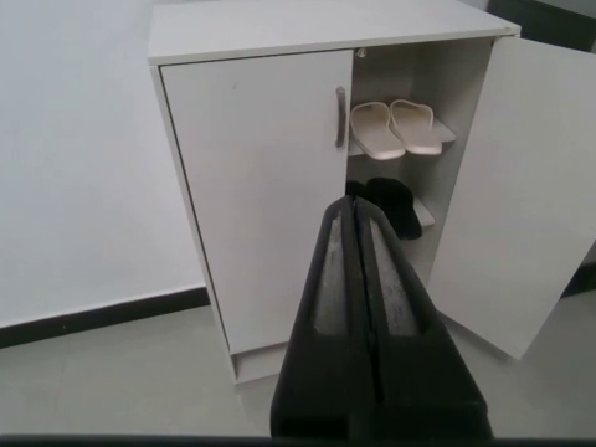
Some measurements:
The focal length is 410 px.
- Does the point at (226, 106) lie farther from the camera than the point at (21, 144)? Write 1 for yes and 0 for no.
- 0
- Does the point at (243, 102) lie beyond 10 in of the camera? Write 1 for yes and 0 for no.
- 1
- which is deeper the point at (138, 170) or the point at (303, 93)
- the point at (138, 170)
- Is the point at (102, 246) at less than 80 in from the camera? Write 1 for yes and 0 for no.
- 1
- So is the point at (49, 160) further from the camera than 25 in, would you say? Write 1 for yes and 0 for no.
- 1
